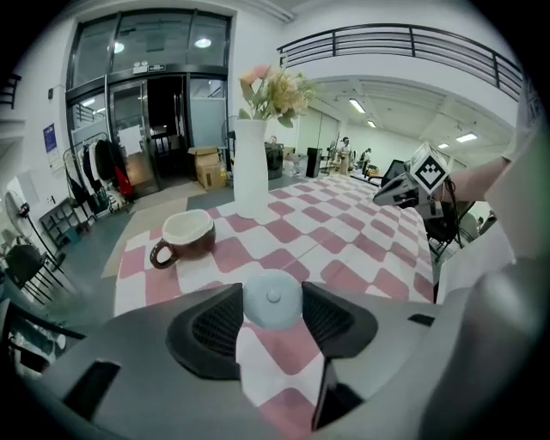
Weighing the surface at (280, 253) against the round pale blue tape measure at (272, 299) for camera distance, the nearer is the round pale blue tape measure at (272, 299).
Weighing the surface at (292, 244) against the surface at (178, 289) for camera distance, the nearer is the surface at (178, 289).
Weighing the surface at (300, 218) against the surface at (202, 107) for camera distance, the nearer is the surface at (300, 218).
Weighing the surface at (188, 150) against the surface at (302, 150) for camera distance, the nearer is the surface at (188, 150).
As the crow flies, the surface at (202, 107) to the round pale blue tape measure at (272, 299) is 337 centimetres.
